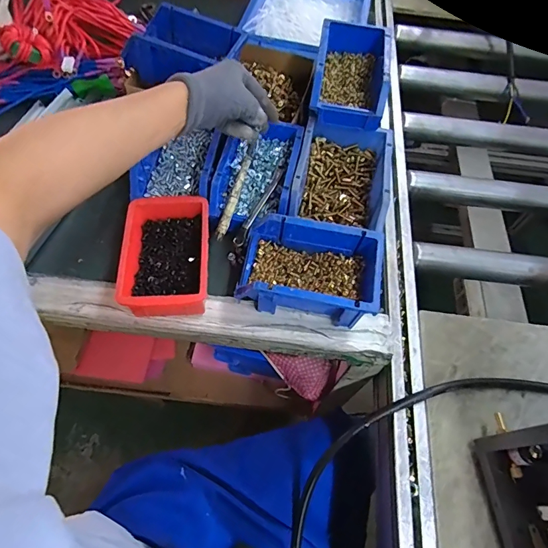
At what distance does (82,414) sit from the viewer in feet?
3.662

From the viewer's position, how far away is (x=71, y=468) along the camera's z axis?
1.048 m

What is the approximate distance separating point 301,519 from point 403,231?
418 millimetres

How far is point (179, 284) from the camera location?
47.2cm

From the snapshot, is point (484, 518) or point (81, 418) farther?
point (81, 418)

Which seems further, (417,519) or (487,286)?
(487,286)

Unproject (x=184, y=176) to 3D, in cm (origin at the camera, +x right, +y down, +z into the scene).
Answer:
(-12.6, -13.8, 55.0)

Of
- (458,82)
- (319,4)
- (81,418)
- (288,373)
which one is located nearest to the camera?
(288,373)

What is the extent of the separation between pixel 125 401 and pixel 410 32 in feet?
4.009

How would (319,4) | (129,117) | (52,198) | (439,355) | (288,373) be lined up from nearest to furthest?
1. (52,198)
2. (129,117)
3. (439,355)
4. (288,373)
5. (319,4)

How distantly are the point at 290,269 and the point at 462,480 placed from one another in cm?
30.5

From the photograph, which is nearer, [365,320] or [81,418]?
[365,320]

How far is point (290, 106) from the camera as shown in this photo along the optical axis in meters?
0.617

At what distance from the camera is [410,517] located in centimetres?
40.5

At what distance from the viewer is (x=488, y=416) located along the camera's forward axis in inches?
18.33

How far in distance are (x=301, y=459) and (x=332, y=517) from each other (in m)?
0.084

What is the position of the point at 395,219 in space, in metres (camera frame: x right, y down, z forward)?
(0.187, -0.085, 0.601)

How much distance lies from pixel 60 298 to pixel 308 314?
30.2 centimetres

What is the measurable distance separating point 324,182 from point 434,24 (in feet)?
2.035

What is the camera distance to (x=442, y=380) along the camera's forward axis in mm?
477

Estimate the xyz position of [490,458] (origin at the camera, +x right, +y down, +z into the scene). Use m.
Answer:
(0.240, 0.204, 0.431)

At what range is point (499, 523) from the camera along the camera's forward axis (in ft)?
1.339

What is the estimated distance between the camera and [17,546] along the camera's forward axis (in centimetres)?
14.1
